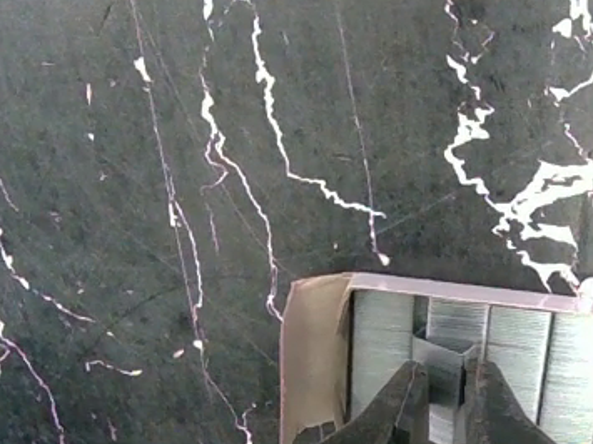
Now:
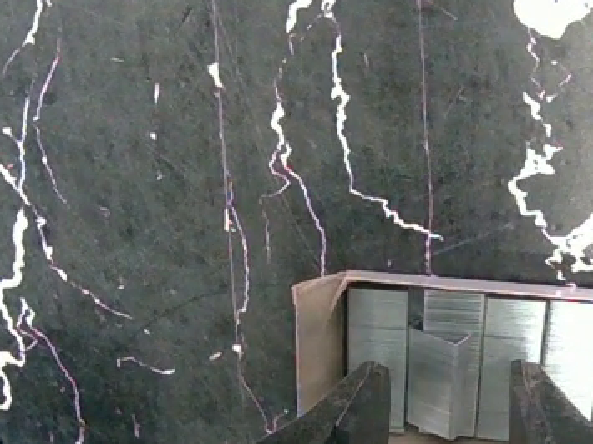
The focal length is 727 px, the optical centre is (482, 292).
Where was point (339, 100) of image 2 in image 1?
[265, 83]
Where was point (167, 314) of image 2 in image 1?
[127, 315]
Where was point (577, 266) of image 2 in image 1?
[525, 232]
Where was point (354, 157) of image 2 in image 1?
[287, 140]
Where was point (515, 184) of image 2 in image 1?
[451, 152]
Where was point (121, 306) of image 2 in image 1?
[82, 310]
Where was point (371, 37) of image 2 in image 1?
[288, 15]
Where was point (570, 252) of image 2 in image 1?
[517, 219]
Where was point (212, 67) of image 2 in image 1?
[139, 62]
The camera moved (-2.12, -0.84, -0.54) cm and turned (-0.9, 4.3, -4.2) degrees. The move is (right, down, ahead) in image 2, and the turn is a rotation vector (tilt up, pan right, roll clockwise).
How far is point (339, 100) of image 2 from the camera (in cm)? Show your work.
Same point in image 1: (265, 83)
Lens distortion: small
With the camera's turn undone = (265, 83) rotated by (0.9, -4.3, 4.2) degrees = (220, 47)
Shift in x = 220 - 339 = -119 px
Pixels from centre = 220 - 482 = -262 px
Depth = (focal length · move right - pixels from centre · move ahead) / shift = (727 · (-2.12) - (-262) · (-0.54)) / (-119) = (-1541.24 - 141.48) / (-119) = -1682.72 / (-119) = 14.1 cm
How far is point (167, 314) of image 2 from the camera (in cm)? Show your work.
Same point in image 1: (127, 315)
Lens distortion: small
With the camera's turn undone = (127, 315) rotated by (0.9, -4.3, 4.2) degrees = (56, 275)
Shift in x = 56 - 167 = -111 px
Pixels from centre = 56 - 482 = -426 px
Depth = (focal length · move right - pixels from centre · move ahead) / shift = (727 · (-2.12) - (-426) · (-0.54)) / (-111) = (-1541.24 - 230.04) / (-111) = -1771.28 / (-111) = 16.0 cm
